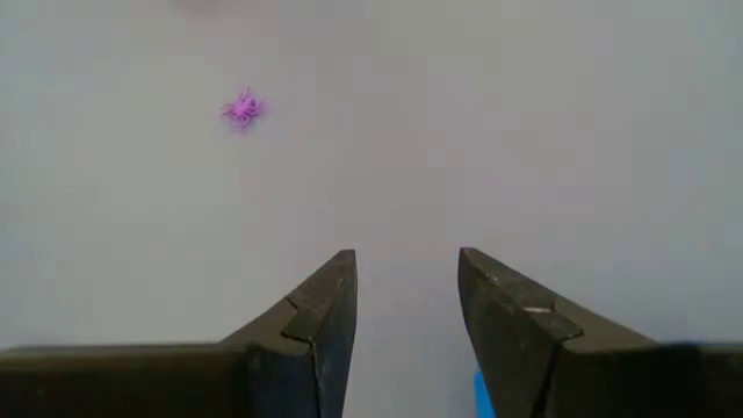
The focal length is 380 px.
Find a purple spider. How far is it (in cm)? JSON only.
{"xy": [240, 110], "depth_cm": 26.5}
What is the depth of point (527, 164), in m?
0.225
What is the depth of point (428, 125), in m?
0.241
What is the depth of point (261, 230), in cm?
23.8
